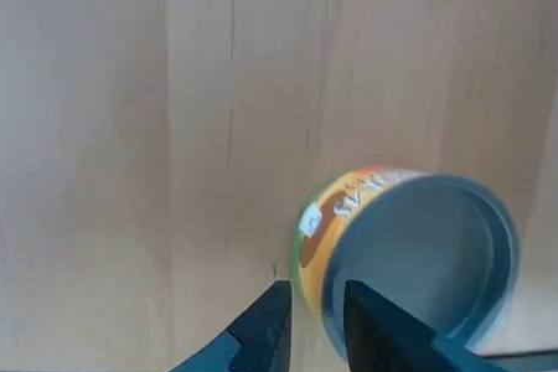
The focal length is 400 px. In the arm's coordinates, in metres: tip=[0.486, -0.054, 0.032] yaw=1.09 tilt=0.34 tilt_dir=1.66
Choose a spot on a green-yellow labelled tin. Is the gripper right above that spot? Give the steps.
Green-yellow labelled tin: at (409, 267)
Where the gripper would land: (305, 289)
Offset right in the image ~ 0.041 m
Offset up in the image ~ 0.001 m
Image right, in the arm's axes = (cos(yaw), sin(yaw)) = (cos(1.09), sin(1.09)) = (0.462, 0.887)
Image up, in the arm's axes = (-sin(yaw), cos(yaw)) = (-0.887, 0.462)
Move = offset right * image right + offset up * image up = 0.041 * (0.462, 0.887) + 0.001 * (-0.887, 0.462) = (0.018, 0.037) m
Target = tip + move = (0.486, -0.054) + (0.018, 0.037) = (0.504, -0.017) m
Length of the move = sqrt(0.018**2 + 0.037**2) = 0.041 m
Lined up (within 0.02 m)? 0.041 >= 0.02, so no
